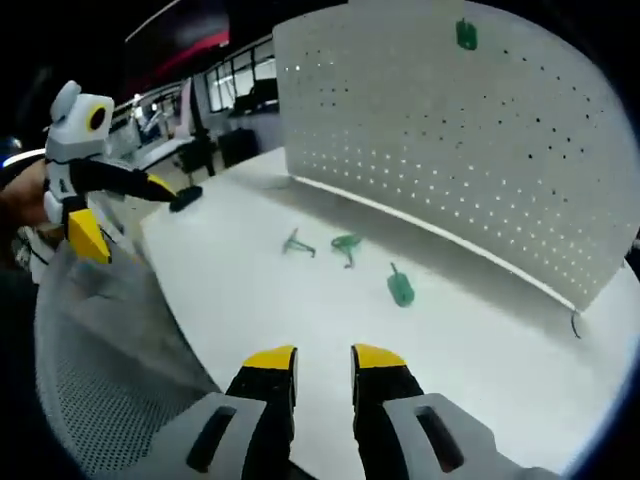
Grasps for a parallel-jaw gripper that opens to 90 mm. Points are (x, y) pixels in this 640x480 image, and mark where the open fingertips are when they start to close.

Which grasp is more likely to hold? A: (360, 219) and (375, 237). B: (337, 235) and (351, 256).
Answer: B

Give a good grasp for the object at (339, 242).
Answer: [[346, 258], [348, 231]]

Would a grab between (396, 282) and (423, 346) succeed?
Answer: No

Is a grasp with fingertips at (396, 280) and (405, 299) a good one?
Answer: No

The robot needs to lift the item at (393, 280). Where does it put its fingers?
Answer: [[389, 267], [413, 315]]

